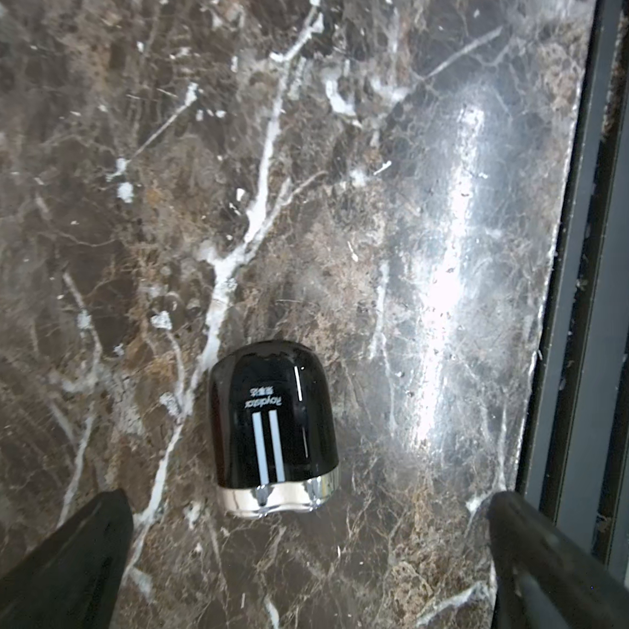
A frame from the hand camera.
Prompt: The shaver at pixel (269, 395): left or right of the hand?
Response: Going by the photo, left.

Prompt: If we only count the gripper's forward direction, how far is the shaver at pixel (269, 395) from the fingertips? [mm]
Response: Around 59 millimeters to go.

